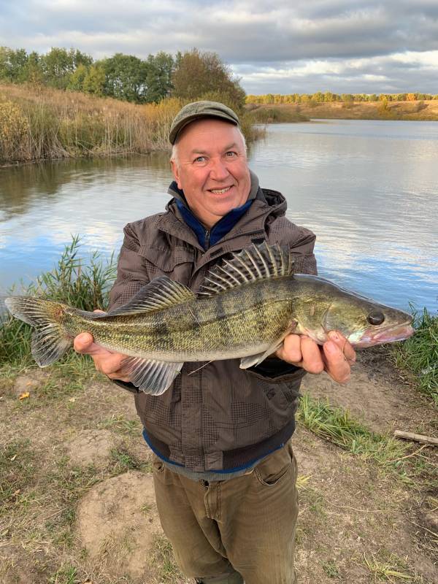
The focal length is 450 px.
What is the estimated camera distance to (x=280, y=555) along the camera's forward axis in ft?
9.55

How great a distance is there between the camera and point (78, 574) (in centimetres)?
352

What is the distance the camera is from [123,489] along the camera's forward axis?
429 centimetres

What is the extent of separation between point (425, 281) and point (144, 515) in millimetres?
8203

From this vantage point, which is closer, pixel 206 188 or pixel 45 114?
pixel 206 188

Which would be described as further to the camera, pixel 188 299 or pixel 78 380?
pixel 78 380

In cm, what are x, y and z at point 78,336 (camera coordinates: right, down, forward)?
(-90, 28, 289)

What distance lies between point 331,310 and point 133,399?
12.1 feet

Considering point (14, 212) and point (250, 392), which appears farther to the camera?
point (14, 212)

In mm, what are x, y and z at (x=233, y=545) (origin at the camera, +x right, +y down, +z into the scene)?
(95, 1686, 2986)

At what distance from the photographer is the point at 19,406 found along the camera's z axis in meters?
5.42

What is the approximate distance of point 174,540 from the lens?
3.10m

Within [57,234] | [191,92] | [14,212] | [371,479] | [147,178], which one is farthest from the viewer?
[191,92]

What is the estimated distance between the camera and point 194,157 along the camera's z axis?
10.3 feet

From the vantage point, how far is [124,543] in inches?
150

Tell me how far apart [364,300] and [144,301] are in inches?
54.1

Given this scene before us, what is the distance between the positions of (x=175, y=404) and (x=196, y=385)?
18cm

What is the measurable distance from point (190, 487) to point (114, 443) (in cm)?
223

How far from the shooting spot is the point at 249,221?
9.75 ft

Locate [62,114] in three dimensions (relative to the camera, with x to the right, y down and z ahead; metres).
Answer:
(-8.49, -9.64, 24.36)

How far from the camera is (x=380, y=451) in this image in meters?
4.68

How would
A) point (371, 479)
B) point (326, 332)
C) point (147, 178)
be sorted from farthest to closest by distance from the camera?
point (147, 178), point (371, 479), point (326, 332)

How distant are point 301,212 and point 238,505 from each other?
1299 cm
